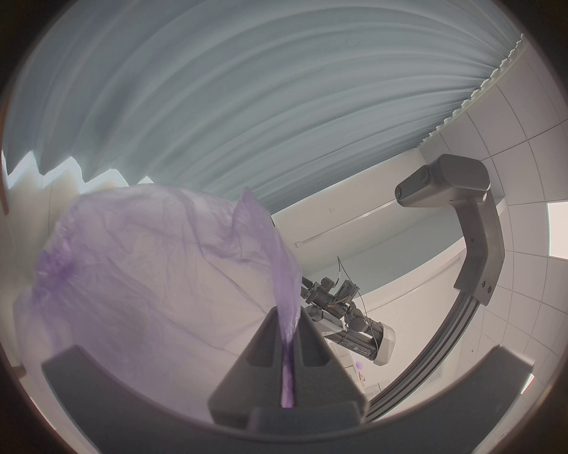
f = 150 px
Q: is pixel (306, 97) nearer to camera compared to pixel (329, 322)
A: No.
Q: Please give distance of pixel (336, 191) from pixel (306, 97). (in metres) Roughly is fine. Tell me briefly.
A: Close to 1.7 metres.
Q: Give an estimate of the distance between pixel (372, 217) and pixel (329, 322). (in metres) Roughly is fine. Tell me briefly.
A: approx 2.0 metres
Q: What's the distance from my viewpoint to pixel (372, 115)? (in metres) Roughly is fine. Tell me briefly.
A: It's about 0.7 metres away.
